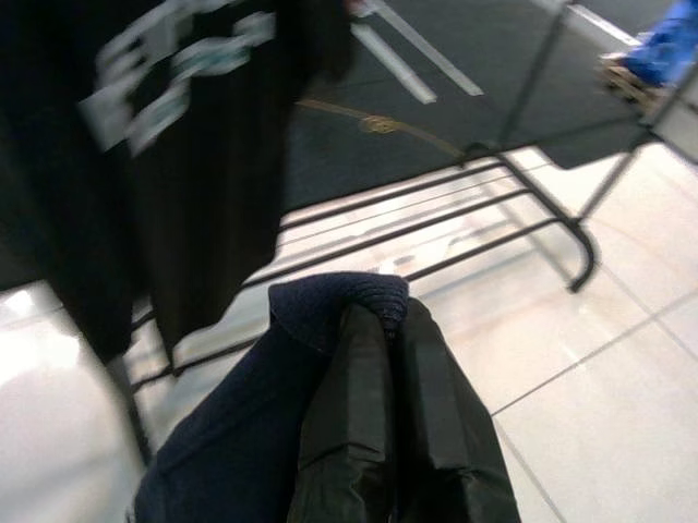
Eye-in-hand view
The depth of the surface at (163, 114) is 14 in.
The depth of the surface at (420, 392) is 3 in.
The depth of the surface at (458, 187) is 49 in.
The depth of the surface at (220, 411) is 4 in.
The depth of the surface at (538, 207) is 49 in.
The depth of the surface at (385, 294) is 4 in.
